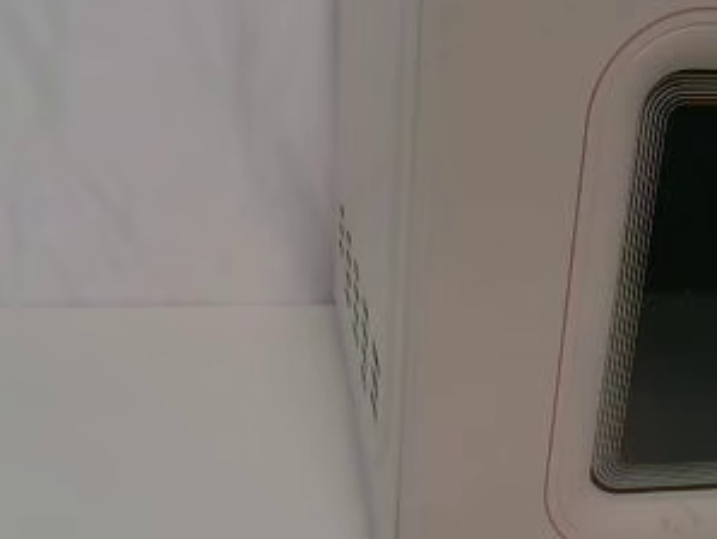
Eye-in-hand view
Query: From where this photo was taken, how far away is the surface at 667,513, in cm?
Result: approximately 28.0 cm
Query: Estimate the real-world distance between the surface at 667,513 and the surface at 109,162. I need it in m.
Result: approximately 0.371 m
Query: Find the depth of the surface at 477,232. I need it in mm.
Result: approximately 237 mm
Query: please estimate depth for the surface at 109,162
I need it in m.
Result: approximately 0.539 m
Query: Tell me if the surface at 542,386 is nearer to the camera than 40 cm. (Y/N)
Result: Y
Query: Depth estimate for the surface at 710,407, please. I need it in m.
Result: approximately 0.271 m
